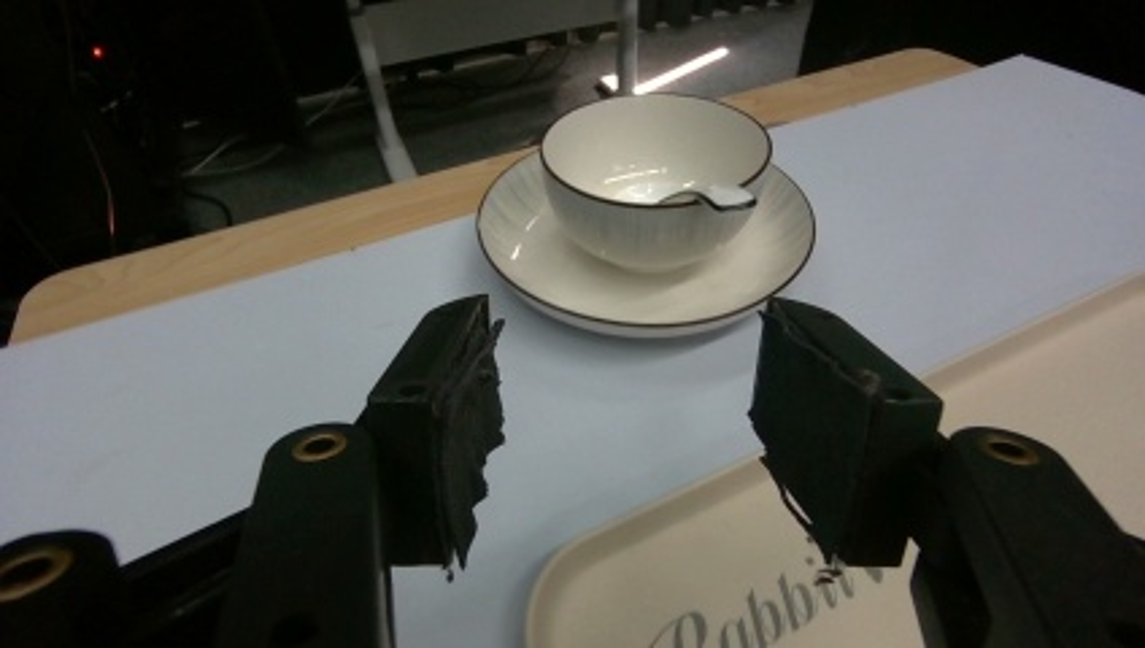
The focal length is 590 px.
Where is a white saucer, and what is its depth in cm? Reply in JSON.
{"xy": [689, 301], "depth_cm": 30.4}
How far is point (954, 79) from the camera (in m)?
0.497
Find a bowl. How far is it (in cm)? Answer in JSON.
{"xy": [633, 149], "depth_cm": 33.7}
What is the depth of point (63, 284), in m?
0.376
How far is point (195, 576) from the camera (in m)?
0.065
